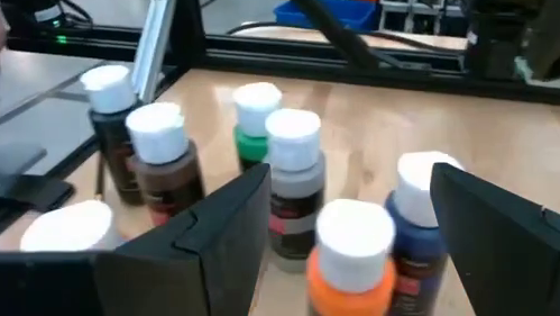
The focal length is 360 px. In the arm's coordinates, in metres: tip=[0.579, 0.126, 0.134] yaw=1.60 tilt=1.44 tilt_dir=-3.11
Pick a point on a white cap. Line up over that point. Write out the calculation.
White cap: pixel (354, 224)
Going straight down, the gripper lands at: (347, 240)
Offset right in the image ≈ 0.003 m
Offset up in the image ≈ 0.006 m
Image right, in the arm's axes = (cos(yaw), sin(yaw)) = (cos(1.60), sin(1.60)) = (-0.029, 1.000)
Image up, in the arm's axes = (-sin(yaw), cos(yaw)) = (-1.000, -0.029)
Move = offset right * image right + offset up * image up = 0.003 * (-0.029, 1.000) + 0.006 * (-1.000, -0.029) = (-0.006, 0.003) m
Target = tip + move = (0.579, 0.126) + (-0.006, 0.003) = (0.573, 0.129) m
Length of the move = sqrt((-0.006)^2 + 0.003^2) = 0.007 m
Lined up already (within 0.02 m)? 0.007 < 0.02, so yes
